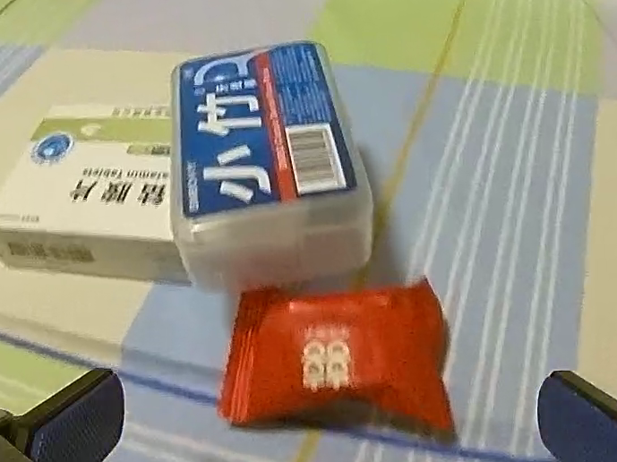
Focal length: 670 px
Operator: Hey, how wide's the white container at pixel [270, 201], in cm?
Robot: A grasp on the white container at pixel [270, 201] requires a jaw opening of about 5.2 cm.
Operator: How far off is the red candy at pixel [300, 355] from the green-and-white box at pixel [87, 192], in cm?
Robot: distance from the green-and-white box at pixel [87, 192] to the red candy at pixel [300, 355] is roughly 10.3 cm
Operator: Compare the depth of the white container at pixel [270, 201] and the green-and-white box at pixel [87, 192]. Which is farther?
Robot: Of the pair the white container at pixel [270, 201] and the green-and-white box at pixel [87, 192], the one farther out is the green-and-white box.
